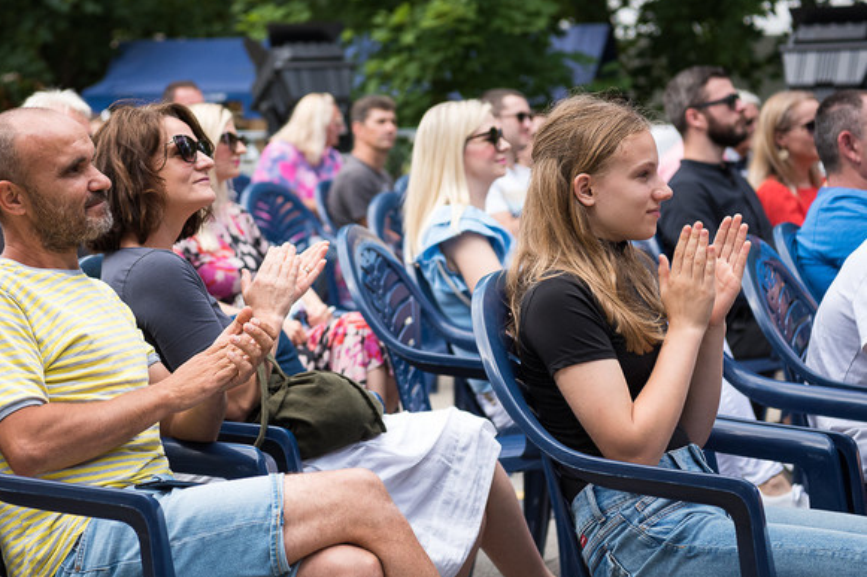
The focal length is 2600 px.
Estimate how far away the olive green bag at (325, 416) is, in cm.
660.0
